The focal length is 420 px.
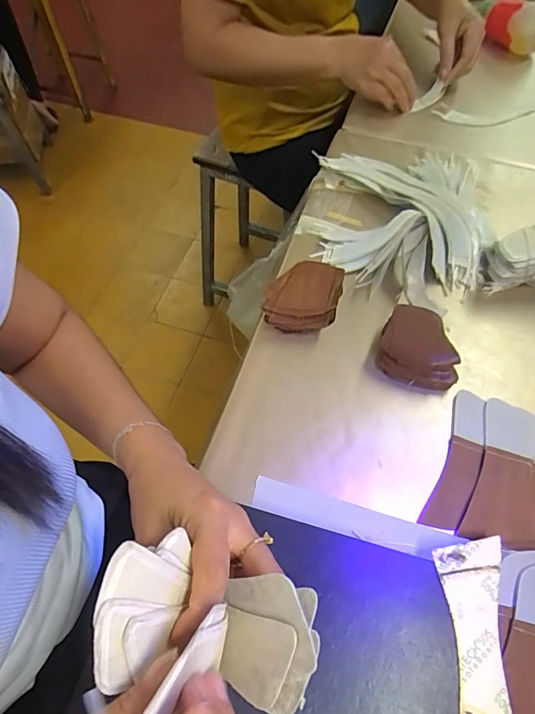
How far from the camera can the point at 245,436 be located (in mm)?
433

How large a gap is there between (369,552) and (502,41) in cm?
93.6

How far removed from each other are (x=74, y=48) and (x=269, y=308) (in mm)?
2142

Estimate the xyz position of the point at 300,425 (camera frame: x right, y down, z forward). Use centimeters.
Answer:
(3.7, 7.9, 44.4)

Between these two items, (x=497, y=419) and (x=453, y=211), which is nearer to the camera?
(x=497, y=419)

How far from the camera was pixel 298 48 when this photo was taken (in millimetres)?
792

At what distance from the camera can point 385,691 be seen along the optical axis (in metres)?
0.281

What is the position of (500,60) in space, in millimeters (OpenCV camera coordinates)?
(422, -506, 881)

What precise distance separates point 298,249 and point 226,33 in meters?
0.372

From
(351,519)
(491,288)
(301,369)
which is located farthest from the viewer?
(491,288)

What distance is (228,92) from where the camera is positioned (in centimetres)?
93.9

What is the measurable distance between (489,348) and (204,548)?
433mm

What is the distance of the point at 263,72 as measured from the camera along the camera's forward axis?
31.02 inches

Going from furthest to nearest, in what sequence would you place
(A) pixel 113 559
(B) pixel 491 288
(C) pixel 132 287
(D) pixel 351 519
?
(C) pixel 132 287 → (B) pixel 491 288 → (D) pixel 351 519 → (A) pixel 113 559

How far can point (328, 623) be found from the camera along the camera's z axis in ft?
1.026

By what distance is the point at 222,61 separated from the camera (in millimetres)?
788

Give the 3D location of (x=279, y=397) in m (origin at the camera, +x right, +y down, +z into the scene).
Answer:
(0.015, 0.051, 0.464)

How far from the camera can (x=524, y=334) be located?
515mm

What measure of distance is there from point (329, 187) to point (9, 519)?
59.9 centimetres

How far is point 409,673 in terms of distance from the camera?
0.288 meters

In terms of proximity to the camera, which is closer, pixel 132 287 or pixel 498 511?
pixel 498 511

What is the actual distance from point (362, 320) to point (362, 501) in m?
0.229

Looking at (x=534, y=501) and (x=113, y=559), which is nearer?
(x=113, y=559)
